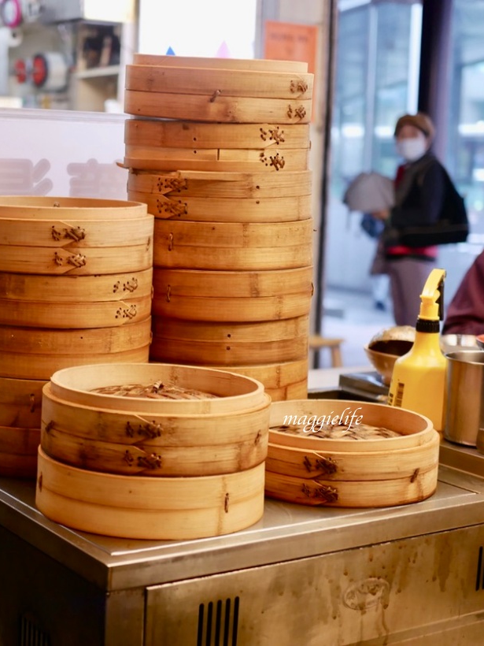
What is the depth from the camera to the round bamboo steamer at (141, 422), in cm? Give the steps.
Edges: (42, 411), (268, 426)
Real span across the view ~ 30.1 cm
Apparent span = sqrt((268 - 42)**2 + (426 - 411)**2) = 226 px
Focal length ~ 1020 px
Depth = focal length * real span / apparent span = 1020 * 30.1 / 226 = 135.8 cm
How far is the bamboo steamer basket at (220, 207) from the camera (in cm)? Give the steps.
Edges: (129, 200), (311, 203)
Real span across the view ~ 30.9 cm
Apparent span = sqrt((311 - 129)**2 + (203 - 200)**2) = 182 px
Depth = focal length * real span / apparent span = 1020 * 30.9 / 182 = 173.2 cm
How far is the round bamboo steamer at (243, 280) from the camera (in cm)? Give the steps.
Edges: (153, 284), (312, 282)
Real span across the view ~ 27.3 cm
Apparent span = sqrt((312 - 153)**2 + (284 - 282)**2) = 159 px
Depth = focal length * real span / apparent span = 1020 * 27.3 / 159 = 175.1 cm
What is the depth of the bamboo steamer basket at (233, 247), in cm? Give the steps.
Edges: (154, 244), (312, 244)
Real span across the view ~ 26.9 cm
Apparent span = 312 - 154 = 158 px
Depth = focal length * real span / apparent span = 1020 * 26.9 / 158 = 173.7 cm
